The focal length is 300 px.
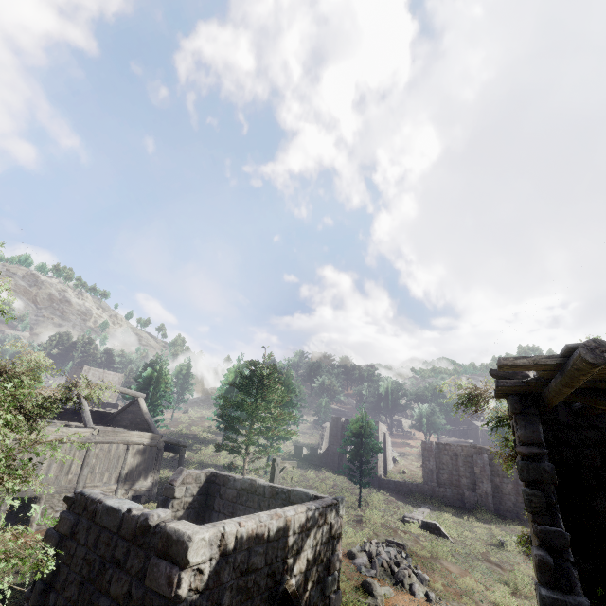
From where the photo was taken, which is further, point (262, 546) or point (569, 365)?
point (262, 546)

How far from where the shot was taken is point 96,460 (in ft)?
60.0

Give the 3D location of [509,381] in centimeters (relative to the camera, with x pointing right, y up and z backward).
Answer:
(401, -152, -588)

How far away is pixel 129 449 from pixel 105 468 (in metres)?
1.55

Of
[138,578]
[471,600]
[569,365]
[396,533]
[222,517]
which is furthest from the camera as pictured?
[396,533]

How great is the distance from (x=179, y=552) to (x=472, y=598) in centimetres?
1827

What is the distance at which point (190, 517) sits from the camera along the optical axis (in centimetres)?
1102

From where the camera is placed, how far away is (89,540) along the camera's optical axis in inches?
240

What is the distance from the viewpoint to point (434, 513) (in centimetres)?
2784

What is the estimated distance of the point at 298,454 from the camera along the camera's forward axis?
38.7m

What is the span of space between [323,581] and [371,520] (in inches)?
704

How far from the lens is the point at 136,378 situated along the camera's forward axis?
133 ft

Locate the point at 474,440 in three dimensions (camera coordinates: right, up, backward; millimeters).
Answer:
(41546, -33306, -73250)

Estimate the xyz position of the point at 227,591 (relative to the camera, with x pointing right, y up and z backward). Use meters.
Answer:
(-1.34, -5.14, -5.41)

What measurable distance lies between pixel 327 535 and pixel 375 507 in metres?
21.8

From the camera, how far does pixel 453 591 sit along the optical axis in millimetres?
15578

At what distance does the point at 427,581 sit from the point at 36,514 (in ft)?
66.5

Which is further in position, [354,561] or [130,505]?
[354,561]

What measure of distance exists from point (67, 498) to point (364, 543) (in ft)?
60.8

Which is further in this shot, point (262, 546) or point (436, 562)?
point (436, 562)

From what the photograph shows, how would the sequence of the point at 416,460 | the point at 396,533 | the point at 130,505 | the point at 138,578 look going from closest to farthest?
the point at 138,578 < the point at 130,505 < the point at 396,533 < the point at 416,460

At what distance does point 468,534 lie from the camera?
23.9 meters

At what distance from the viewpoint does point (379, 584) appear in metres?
14.0
